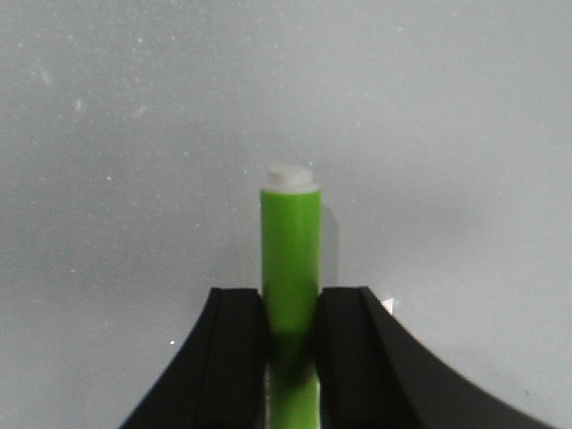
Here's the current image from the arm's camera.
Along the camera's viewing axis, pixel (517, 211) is 14.0cm out.
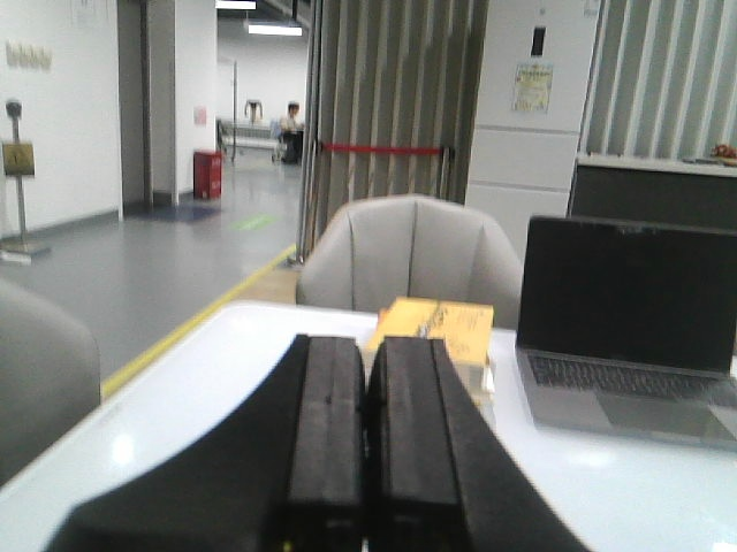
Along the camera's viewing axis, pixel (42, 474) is 50.5cm out.
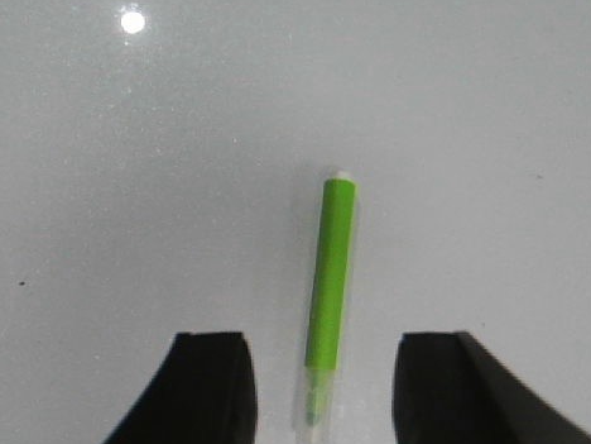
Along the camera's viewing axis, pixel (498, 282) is 32.2cm out.
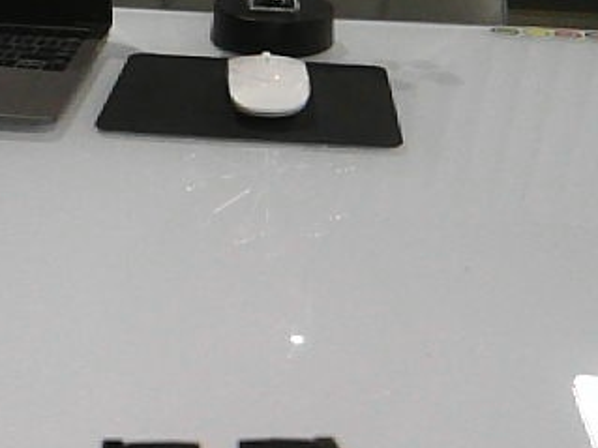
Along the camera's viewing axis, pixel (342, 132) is 64.2cm out.
